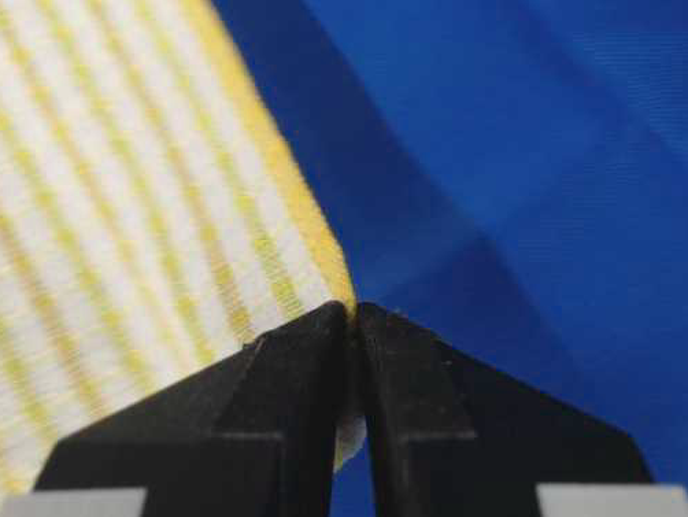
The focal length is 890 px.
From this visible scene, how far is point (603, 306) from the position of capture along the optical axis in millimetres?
216

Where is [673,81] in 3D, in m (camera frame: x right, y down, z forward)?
(0.089, -0.048, 0.240)

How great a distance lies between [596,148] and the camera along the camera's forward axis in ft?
0.774

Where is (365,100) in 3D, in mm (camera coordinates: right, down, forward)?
(6, -44, 250)

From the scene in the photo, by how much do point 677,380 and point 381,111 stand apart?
0.346ft

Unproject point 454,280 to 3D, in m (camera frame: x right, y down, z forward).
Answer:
(0.028, 0.006, 0.225)

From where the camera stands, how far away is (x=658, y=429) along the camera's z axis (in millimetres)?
202

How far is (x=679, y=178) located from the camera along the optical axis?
0.230m

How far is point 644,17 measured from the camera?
248 millimetres

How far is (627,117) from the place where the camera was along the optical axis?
0.238m

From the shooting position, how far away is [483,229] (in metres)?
0.230

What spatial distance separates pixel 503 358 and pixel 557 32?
0.096 meters

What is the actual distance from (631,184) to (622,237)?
0.016 meters

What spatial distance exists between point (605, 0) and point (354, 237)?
0.099 metres

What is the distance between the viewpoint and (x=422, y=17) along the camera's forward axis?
0.846 feet

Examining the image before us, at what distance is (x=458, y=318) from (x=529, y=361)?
2.1 cm

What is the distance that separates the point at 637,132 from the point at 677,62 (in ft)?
0.079

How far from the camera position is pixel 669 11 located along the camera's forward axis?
0.247 metres
